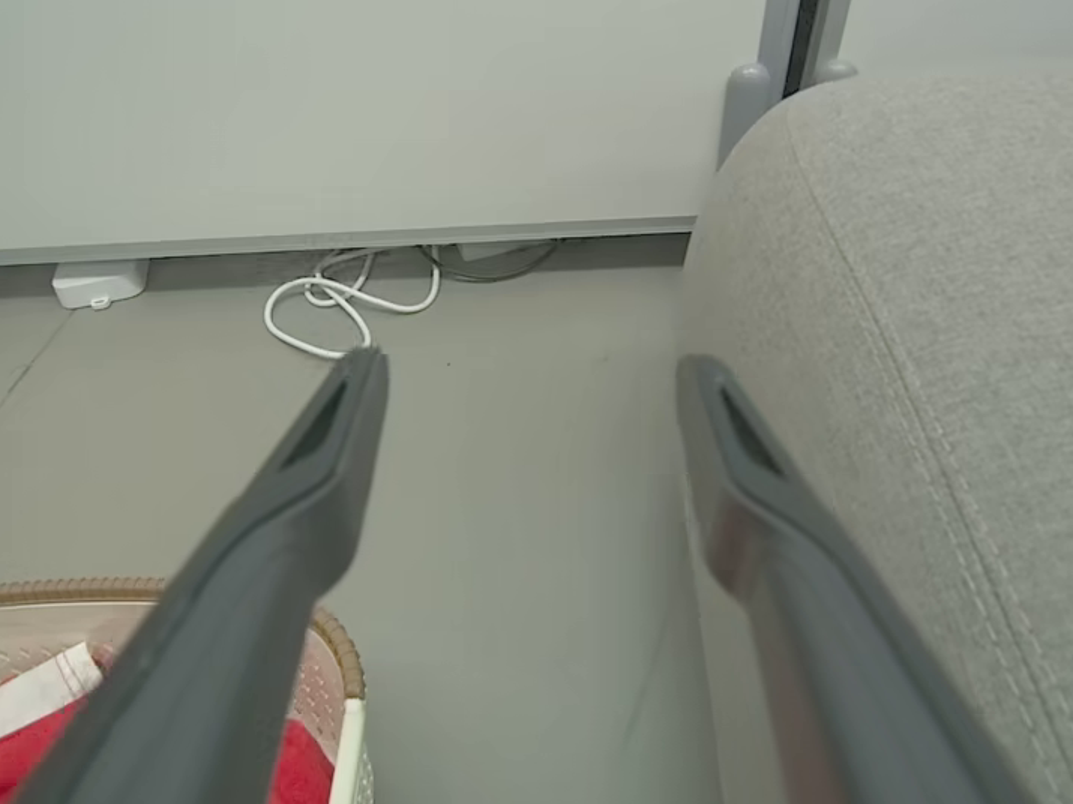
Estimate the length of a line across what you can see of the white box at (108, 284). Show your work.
Real size ≈ 9.7 cm
Edges: (53, 287), (144, 283)
Apparent size = √((144 - 53)² + (287 - 283)²) = 91 px
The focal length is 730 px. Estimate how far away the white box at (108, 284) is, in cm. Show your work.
Depth = focal length × real size / apparent size = 730 × 9.7 / 91 = 77.8 cm
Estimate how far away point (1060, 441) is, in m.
0.20
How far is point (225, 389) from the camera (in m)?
0.72
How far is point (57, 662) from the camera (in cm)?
40.3
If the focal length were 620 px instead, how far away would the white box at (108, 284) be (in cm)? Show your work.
Depth = focal length × real size / apparent size = 620 × 9.7 / 91 = 66.1 cm
